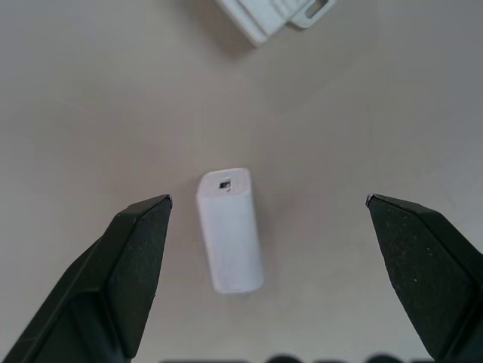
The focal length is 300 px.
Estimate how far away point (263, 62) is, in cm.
11.0
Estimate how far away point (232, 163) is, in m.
0.129
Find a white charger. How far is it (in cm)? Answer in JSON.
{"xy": [223, 197], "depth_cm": 11.1}
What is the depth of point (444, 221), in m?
0.075
